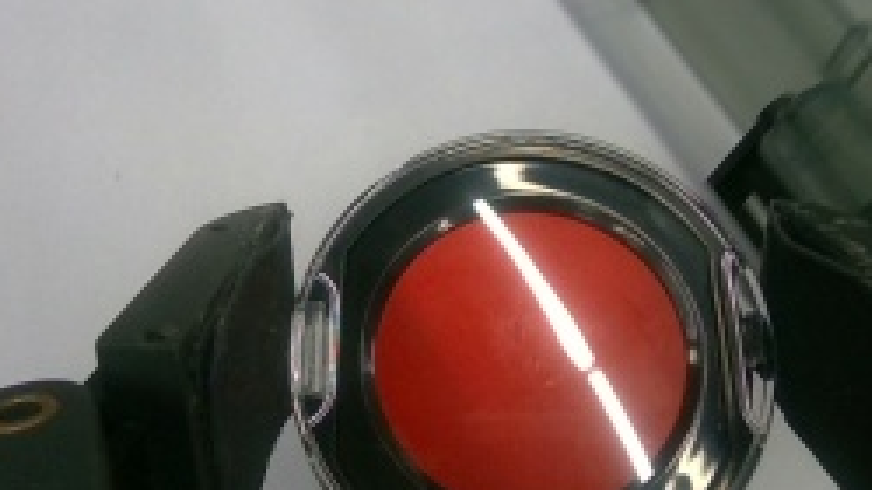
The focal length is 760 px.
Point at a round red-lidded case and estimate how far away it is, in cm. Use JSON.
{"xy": [530, 365], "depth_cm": 8.8}
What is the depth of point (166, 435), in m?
0.07
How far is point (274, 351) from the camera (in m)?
0.09
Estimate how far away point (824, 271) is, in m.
0.08
